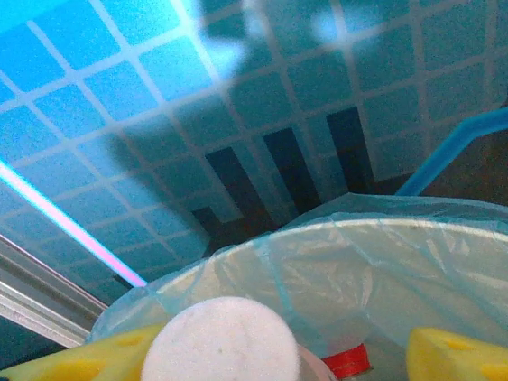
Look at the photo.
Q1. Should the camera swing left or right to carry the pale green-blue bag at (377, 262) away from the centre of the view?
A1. left

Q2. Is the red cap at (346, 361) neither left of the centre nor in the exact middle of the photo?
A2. yes

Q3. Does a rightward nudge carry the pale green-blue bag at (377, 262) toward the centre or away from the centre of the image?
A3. away from the centre

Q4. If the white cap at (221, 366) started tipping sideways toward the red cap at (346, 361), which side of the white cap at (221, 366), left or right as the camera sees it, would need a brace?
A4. right

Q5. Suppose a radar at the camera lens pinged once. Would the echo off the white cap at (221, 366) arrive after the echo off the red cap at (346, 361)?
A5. no

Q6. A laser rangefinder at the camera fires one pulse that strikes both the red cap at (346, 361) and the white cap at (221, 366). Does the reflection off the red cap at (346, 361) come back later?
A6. yes

